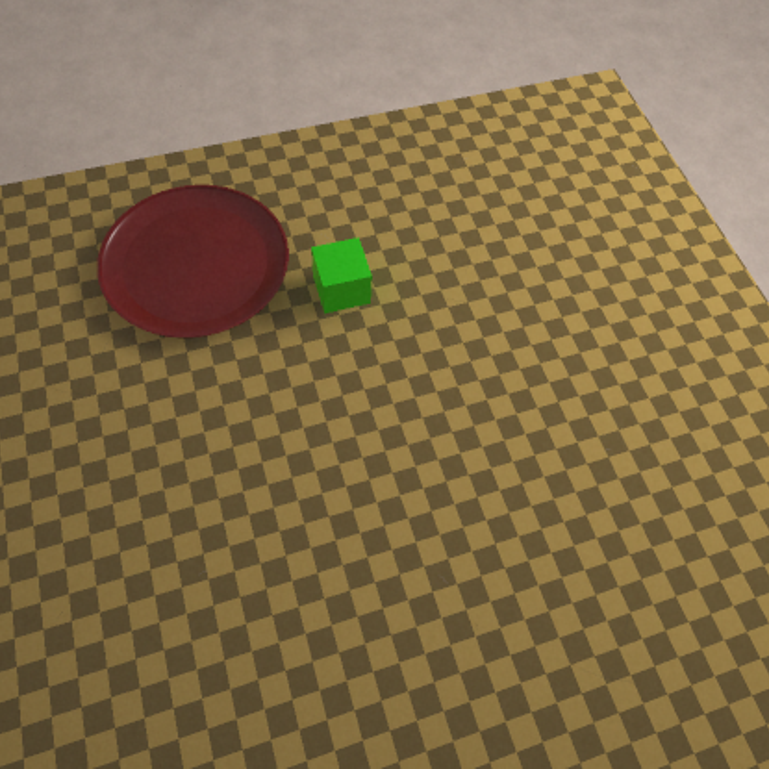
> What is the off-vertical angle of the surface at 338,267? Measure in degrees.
90°
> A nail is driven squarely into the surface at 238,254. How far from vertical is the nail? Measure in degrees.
0°
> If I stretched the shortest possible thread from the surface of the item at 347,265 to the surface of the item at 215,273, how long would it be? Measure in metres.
0.019 m
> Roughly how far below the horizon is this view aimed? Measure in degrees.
63°
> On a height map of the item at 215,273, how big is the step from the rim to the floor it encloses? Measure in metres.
0.008 m
